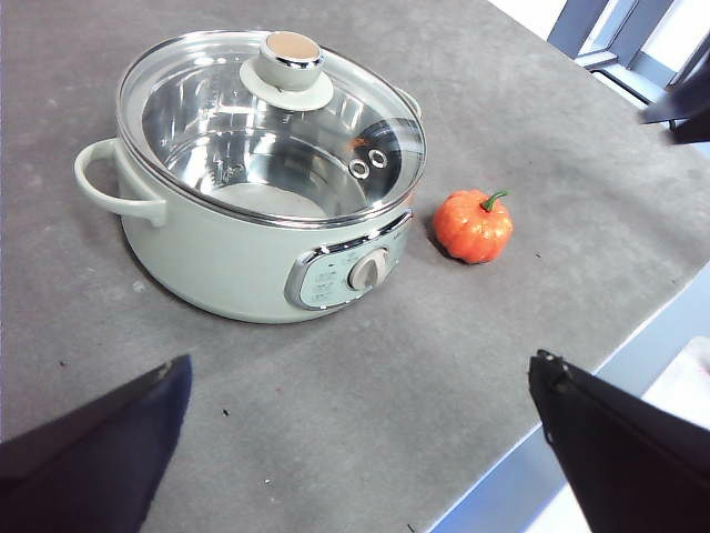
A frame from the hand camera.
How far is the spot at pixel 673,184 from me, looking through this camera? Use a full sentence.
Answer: The z-distance from the camera to the spot at pixel 673,184 is 76.9 cm.
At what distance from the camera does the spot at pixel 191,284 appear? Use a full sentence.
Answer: The camera's distance to the spot at pixel 191,284 comes out to 38.4 cm.
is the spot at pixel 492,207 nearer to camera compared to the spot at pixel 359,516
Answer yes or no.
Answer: no
